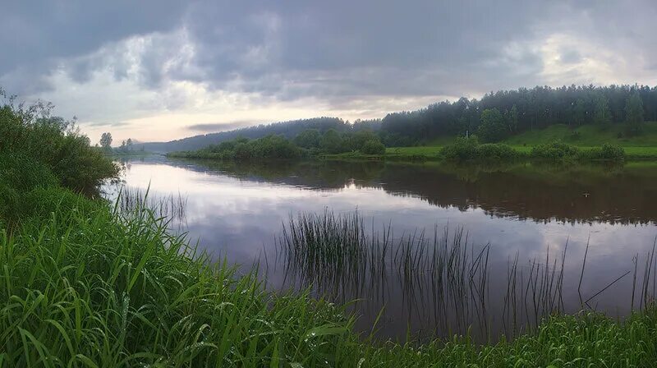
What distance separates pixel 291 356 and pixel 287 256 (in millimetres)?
8472

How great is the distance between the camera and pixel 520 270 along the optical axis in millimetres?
10570

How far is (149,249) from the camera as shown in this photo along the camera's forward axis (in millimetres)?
3430

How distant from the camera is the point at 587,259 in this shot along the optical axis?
38.5ft

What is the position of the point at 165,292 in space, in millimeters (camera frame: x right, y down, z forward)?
(-1363, 903, 3434)

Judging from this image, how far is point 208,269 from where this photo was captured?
4375 millimetres

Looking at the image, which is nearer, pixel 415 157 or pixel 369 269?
pixel 369 269

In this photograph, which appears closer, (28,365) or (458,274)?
(28,365)

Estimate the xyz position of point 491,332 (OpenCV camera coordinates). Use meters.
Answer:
(2.89, 2.63, 7.27)

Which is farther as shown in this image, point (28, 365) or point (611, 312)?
point (611, 312)

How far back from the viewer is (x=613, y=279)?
10.0 m

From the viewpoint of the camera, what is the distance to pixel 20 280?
3.22 metres

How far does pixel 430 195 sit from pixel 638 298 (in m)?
17.7

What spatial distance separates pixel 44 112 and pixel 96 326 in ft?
64.9

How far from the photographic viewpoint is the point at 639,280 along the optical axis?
32.1 feet

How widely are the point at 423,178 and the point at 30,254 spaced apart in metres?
36.7

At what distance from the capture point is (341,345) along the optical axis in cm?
348

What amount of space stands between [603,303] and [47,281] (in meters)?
9.74

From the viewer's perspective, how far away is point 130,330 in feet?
10.3

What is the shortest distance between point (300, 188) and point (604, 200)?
761 inches

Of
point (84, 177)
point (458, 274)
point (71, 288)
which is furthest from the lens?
point (84, 177)

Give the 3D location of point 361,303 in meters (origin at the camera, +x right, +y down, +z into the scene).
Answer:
(0.69, 2.48, 8.53)

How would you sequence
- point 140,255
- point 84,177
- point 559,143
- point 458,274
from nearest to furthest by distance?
1. point 140,255
2. point 458,274
3. point 84,177
4. point 559,143
